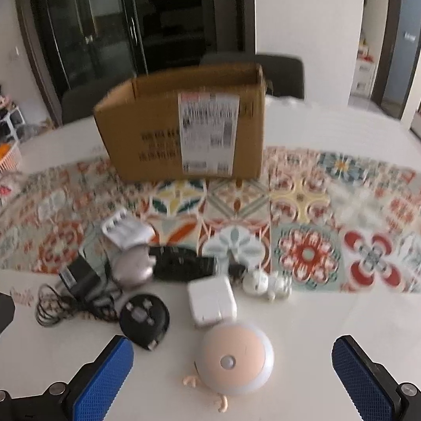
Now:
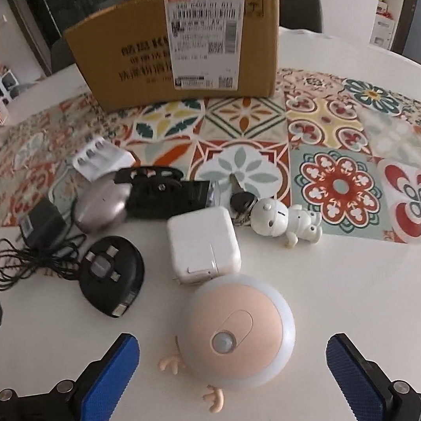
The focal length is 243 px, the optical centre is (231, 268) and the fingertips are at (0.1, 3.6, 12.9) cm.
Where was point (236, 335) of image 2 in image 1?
[235, 357]
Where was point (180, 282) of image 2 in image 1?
[195, 327]
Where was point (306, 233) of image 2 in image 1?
[280, 292]
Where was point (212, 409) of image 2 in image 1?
[220, 409]
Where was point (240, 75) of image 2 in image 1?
[234, 163]
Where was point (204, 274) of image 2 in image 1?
[213, 321]
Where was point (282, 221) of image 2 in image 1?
[263, 285]
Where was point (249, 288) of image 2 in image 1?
[244, 328]
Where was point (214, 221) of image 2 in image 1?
[218, 285]
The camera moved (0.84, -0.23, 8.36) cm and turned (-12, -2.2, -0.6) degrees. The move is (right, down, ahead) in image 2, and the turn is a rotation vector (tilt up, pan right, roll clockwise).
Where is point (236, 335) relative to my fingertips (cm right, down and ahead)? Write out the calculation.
In image 1: (235, 357)
Lens distortion: too large to triangulate
Estimated depth ≈ 12.8 cm
Right of the camera = (x − centre x) × depth / focal length = (236 − 231) × 12.8 / 243 = 0.3 cm
Down from the camera = (y − centre y) × depth / focal length = (335 − 268) × 12.8 / 243 = 3.5 cm
Offset = (right, down, depth) − fingertips = (0.3, 3.5, 12.8) − (0.1, 3.6, 12.9) = (0.2, -0.1, -0.1) cm
Between the fingers? yes
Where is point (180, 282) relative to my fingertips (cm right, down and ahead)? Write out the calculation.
In image 1: (195, 327)
Lens distortion: small
Without the rotation = (195, 327) rotated by (12, 2.2, 0.6) degrees = (205, 275)
Shift in x = 205 − 180 = 25 px
Pixels from centre = 205 − 231 = -26 px
Depth = (focal length × move right − pixels from centre × move ahead) / shift = (243 × 0.84 − (-26) × 8.36) / 25 = (204.12 − (-217.36)) / 25 = 421.48 / 25 = 16.9 cm
Right of the camera = (x − centre x) × depth / focal length = (180 − 231) × 16.9 / 243 = -3.5 cm
Down from the camera = (y − centre y) × depth / focal length = (282 − 268) × 16.9 / 243 = 1.0 cm
Offset = (right, down, depth) − fingertips = (-3.5, 1.0, 16.9) − (0.1, 3.6, 12.9) = (-3.6, -2.6, 4.0) cm
Between the fingers? no
